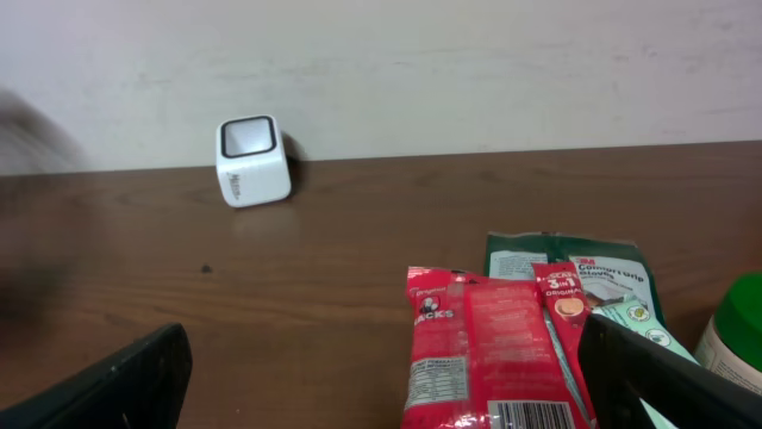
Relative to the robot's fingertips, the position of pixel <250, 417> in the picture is lower.
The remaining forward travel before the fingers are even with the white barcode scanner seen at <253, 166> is 39 centimeters.
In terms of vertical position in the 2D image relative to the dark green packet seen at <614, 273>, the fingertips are further down.
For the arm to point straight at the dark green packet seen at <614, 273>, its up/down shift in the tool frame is 11 centimeters down.
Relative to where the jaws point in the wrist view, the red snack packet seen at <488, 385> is 11 centimeters down.
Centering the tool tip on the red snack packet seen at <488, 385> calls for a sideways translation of 6 centimeters to the right.
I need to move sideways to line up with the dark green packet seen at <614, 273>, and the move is 20 centimeters to the right.
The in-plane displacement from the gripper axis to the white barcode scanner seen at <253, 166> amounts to 16 centimeters to the left and 8 centimeters down.
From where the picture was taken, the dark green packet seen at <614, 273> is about 32 centimeters away.
